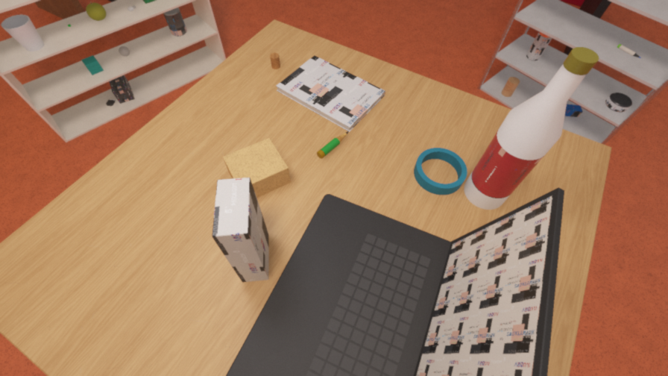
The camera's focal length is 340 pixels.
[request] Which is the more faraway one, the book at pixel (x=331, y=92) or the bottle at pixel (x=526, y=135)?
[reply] The book.
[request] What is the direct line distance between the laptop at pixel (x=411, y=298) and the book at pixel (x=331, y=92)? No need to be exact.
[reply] 474 mm.
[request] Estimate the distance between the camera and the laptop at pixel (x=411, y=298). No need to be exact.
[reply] 527 mm.
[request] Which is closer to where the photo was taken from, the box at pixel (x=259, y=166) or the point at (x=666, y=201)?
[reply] The box at pixel (x=259, y=166).
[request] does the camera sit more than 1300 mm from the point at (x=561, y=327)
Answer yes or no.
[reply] No.
